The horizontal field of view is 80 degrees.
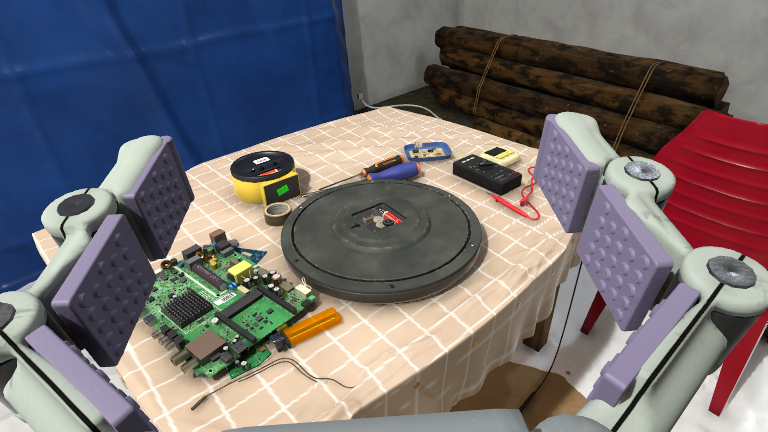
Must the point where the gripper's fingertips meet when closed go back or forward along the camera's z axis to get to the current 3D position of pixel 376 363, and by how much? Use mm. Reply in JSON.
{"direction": "forward", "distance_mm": 348}

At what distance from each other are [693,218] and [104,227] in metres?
0.944

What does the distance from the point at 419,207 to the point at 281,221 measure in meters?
0.217

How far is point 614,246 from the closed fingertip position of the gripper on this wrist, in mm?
73

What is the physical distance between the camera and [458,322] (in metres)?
0.538

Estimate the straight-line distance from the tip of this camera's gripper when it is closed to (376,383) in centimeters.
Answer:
37.9

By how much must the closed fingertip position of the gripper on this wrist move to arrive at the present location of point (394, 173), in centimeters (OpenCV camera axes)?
(2.5, -5.8, 68.4)

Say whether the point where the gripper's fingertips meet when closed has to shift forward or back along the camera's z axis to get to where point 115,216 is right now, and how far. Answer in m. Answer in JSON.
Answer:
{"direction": "back", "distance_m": 0.036}

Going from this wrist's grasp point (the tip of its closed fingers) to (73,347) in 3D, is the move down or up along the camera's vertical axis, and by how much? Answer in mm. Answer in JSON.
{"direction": "down", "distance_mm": 41}

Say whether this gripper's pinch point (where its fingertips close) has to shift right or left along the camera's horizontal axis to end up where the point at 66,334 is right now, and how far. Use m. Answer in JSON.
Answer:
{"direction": "left", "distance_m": 0.057}

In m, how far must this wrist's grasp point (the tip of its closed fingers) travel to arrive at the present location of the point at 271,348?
0.427

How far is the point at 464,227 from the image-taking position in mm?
656

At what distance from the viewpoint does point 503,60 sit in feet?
7.337

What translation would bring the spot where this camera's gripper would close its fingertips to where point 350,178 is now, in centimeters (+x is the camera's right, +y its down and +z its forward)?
(-5.5, -5.0, 70.0)

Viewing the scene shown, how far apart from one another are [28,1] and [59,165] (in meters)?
0.441

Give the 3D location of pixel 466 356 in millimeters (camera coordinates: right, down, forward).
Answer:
(98, 166, 543)

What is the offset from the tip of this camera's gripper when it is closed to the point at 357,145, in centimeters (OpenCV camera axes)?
(-5.0, -13.2, 83.9)

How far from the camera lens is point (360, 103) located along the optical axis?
2.511 m

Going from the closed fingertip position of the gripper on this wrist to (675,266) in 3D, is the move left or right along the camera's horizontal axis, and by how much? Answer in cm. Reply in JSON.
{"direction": "right", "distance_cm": 6.6}

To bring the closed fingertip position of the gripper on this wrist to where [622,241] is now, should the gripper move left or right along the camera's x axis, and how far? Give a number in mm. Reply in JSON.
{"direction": "right", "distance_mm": 57}
